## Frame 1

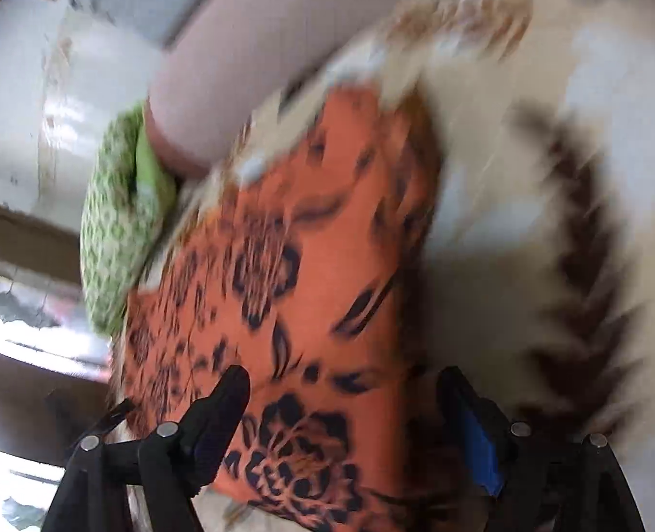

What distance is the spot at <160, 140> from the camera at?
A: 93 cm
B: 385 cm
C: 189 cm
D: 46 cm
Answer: D
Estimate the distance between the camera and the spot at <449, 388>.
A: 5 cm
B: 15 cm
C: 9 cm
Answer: C
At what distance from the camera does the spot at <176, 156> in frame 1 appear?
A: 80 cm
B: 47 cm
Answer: B
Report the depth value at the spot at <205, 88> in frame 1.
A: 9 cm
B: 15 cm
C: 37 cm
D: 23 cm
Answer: C
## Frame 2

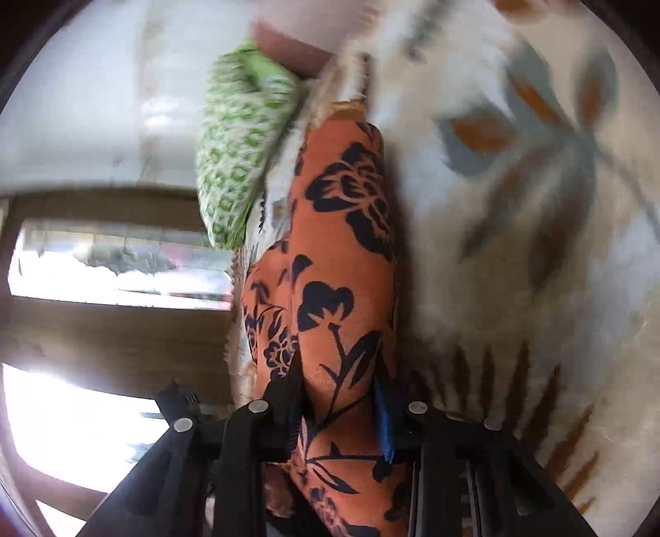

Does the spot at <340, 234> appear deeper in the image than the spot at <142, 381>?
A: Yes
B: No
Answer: B
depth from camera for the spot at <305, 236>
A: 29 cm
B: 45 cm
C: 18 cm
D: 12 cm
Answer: D
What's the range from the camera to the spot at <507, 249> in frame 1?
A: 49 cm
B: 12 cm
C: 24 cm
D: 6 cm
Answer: B
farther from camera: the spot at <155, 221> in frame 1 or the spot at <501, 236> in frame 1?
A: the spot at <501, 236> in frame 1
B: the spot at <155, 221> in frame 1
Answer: B
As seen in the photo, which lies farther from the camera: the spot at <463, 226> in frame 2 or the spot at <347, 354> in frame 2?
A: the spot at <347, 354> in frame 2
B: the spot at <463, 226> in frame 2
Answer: B
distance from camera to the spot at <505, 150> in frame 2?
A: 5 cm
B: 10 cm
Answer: B
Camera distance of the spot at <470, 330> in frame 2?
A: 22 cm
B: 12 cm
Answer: B
